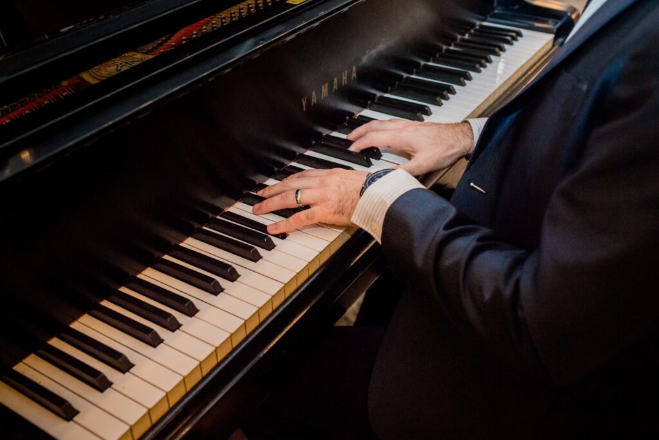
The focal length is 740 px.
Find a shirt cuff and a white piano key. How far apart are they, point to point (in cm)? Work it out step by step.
Shirt cuff: pixel (381, 200), depth ≈ 83.2 cm
White piano key: pixel (150, 352), depth ≈ 77.2 cm
Difference in the image plane ≈ 29.3 cm
Depth difference = 83.2 - 77.2 = 6.0 cm
Distance = √(difference in the image plane² + depth difference²) = √(29.3² + 6.0²) = 29.9 cm
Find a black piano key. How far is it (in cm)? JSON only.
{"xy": [74, 367], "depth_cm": 75.7}
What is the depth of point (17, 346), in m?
0.774
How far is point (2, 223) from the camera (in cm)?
72.2
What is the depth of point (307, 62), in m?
0.997
